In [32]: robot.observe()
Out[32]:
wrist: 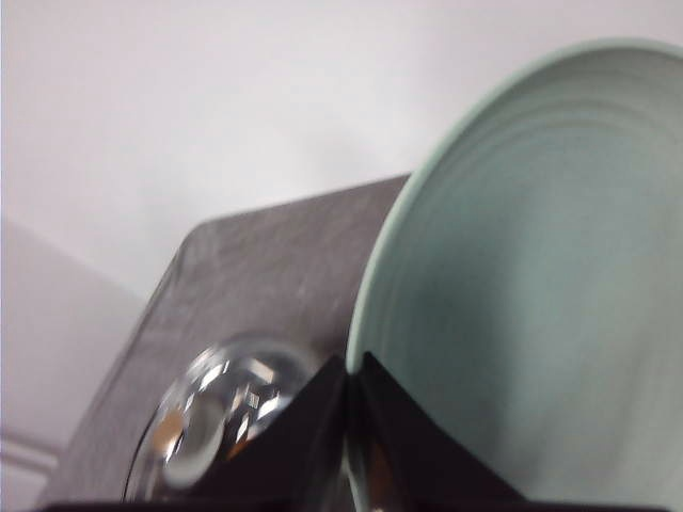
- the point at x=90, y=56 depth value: 0.735 metres.
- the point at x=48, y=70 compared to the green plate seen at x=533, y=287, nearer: The green plate seen at x=533, y=287.
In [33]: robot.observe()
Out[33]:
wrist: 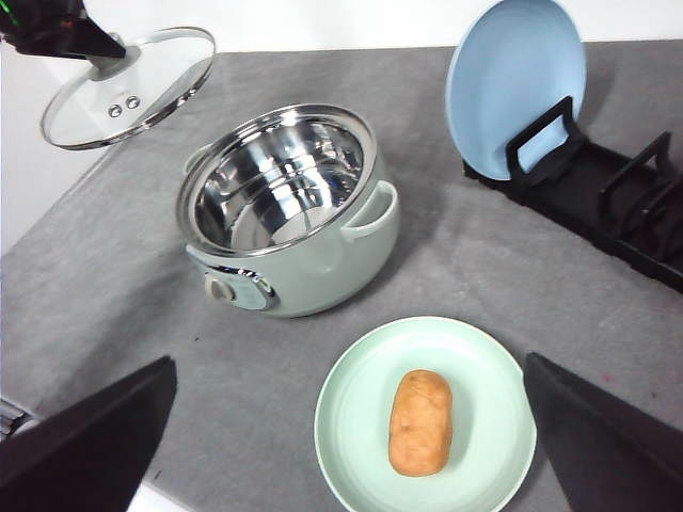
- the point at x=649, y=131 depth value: 0.595 metres.
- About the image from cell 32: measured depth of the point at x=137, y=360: 0.874 metres.
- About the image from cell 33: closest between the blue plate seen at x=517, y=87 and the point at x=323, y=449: The point at x=323, y=449.
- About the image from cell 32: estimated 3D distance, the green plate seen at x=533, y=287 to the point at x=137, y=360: 0.857 metres.
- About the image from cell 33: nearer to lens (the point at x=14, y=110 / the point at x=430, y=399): The point at x=430, y=399.
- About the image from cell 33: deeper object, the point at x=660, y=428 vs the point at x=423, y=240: The point at x=423, y=240.
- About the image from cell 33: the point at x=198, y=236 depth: 0.523 metres.
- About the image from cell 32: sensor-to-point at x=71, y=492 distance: 0.761 metres.
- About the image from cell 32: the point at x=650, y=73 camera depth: 0.142 metres.
